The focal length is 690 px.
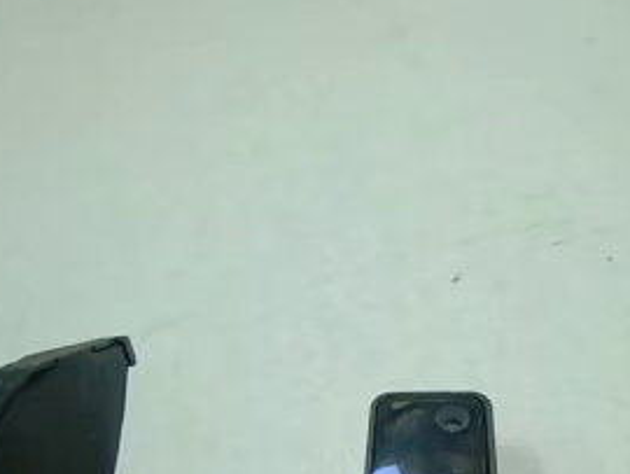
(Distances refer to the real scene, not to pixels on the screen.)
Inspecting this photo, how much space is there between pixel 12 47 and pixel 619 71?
13.04 inches

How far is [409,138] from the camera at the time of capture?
0.975 ft

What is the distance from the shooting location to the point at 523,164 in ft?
0.884

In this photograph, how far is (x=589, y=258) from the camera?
0.709 ft

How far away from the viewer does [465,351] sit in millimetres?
189

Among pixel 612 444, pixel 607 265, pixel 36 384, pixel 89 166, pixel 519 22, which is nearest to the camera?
pixel 36 384

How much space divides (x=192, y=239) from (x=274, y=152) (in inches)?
2.50

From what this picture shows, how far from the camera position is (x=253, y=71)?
0.376m

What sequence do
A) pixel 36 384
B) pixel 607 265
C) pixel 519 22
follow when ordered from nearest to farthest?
pixel 36 384
pixel 607 265
pixel 519 22

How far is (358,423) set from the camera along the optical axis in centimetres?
17.2

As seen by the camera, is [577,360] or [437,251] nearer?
[577,360]

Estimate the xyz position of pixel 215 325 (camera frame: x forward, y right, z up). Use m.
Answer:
(0.214, -0.030, -0.027)

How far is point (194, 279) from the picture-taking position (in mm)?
235

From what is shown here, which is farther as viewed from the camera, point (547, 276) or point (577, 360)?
point (547, 276)

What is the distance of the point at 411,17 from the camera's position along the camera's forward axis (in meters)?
0.412

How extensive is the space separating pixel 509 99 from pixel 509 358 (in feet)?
0.544

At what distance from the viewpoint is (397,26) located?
15.87 inches

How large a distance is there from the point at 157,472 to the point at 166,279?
8.1cm

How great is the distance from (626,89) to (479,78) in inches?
2.63

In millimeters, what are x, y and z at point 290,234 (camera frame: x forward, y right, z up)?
(250, -8, 0)

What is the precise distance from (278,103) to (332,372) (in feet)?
0.588

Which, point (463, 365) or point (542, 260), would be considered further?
point (542, 260)

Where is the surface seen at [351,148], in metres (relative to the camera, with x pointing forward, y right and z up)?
(0.297, 0.015, 0.036)
